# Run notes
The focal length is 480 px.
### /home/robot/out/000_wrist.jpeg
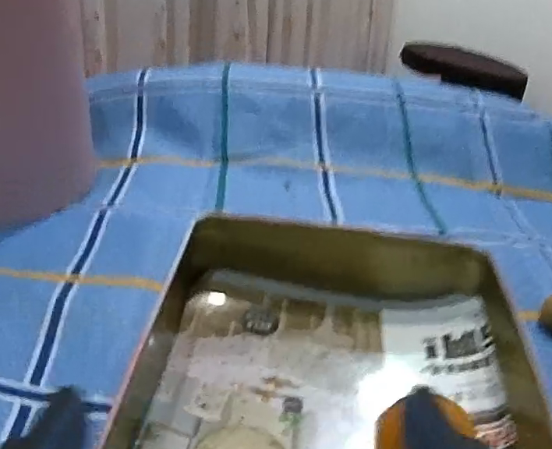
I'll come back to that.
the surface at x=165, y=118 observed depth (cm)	39.8
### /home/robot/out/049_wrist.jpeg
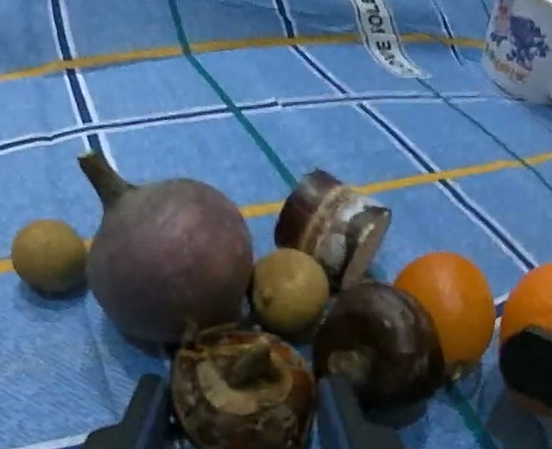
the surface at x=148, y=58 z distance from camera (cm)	28.5
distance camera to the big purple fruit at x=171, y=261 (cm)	11.8
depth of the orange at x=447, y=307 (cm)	13.6
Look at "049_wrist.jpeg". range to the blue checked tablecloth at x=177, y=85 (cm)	26.6
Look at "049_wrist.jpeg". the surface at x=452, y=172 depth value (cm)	24.0
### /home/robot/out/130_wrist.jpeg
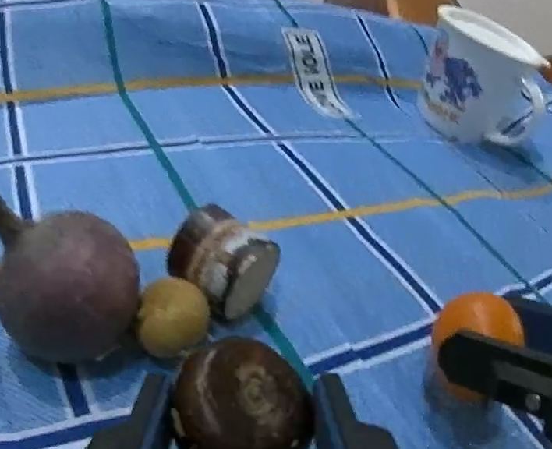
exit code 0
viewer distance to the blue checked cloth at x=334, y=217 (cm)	24.5
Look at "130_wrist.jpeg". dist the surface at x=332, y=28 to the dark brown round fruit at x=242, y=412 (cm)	36.6
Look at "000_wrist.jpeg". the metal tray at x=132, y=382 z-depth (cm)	14.4
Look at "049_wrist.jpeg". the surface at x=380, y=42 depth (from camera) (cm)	35.4
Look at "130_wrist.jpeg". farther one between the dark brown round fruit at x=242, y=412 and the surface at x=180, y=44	surface at x=180, y=44
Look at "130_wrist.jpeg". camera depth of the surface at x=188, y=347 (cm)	15.1
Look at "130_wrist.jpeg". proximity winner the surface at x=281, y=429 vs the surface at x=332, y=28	surface at x=281, y=429
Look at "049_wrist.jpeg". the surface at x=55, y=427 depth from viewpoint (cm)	11.5
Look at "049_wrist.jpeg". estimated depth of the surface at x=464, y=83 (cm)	34.5
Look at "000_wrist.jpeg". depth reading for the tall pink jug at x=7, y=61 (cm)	25.0
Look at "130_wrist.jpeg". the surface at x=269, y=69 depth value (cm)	36.1
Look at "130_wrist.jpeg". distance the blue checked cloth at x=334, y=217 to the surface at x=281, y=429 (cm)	15.2
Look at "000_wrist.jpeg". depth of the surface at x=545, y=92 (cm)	221.0
